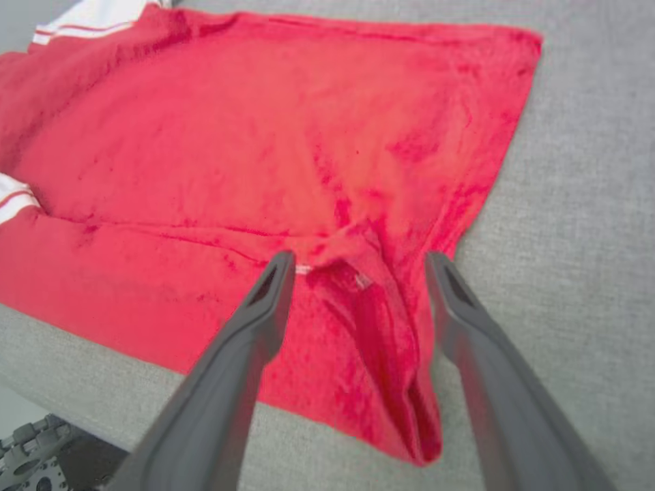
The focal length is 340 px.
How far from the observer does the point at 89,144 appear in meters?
0.25

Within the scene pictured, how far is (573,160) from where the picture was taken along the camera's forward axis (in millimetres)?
152

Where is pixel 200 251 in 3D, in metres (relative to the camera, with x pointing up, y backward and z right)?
(-0.003, -0.190, -0.070)

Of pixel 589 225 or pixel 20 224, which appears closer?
pixel 589 225

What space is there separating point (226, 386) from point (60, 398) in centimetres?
21.7

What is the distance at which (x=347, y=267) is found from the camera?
164 mm

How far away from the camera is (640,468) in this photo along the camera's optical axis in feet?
0.38

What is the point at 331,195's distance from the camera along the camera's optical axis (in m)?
0.18

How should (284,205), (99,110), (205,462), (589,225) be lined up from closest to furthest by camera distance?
(205,462), (589,225), (284,205), (99,110)

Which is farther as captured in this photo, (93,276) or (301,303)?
(93,276)

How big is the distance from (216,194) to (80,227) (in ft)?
0.32

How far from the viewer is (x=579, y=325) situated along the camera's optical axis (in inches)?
5.31

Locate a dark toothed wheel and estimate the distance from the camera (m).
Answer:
(22,450), 0.399 m

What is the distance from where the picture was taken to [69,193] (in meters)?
0.24

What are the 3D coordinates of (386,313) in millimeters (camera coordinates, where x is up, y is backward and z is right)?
(-32, -157, 28)

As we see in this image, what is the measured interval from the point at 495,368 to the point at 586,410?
0.11 meters

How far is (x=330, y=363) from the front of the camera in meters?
0.16

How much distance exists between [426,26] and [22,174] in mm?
314
